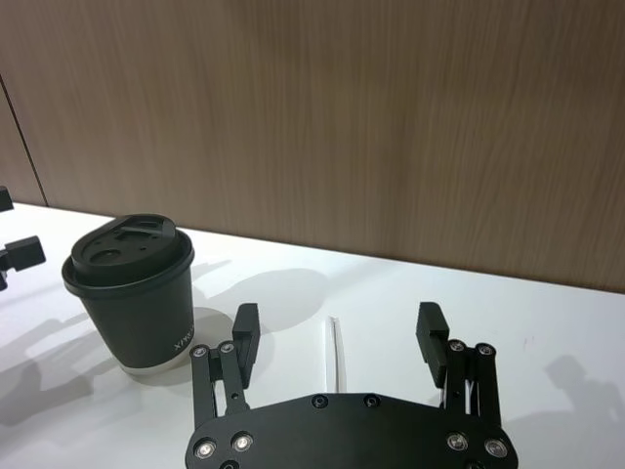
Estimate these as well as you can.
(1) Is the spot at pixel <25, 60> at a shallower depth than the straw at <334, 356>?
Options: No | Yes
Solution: No
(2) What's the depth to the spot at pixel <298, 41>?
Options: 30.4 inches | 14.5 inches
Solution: 14.5 inches
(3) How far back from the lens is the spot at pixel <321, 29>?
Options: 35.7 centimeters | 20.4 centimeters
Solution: 35.7 centimeters
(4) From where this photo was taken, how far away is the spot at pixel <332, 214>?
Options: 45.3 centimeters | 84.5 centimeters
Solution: 45.3 centimeters
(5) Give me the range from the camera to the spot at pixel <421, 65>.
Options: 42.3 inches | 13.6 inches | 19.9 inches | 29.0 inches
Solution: 13.6 inches
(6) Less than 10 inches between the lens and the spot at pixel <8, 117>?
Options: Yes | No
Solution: No
